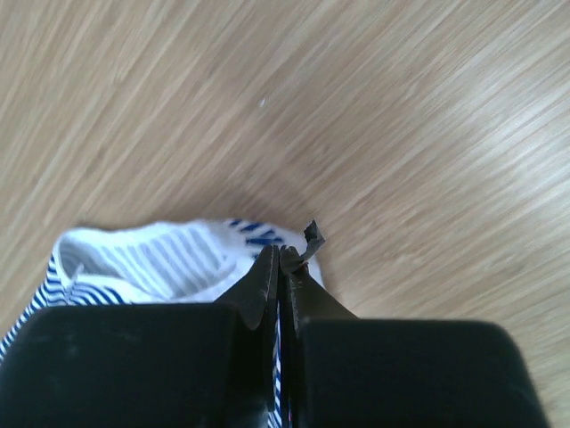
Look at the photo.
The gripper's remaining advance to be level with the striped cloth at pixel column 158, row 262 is 37 mm.
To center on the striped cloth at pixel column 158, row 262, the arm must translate left.
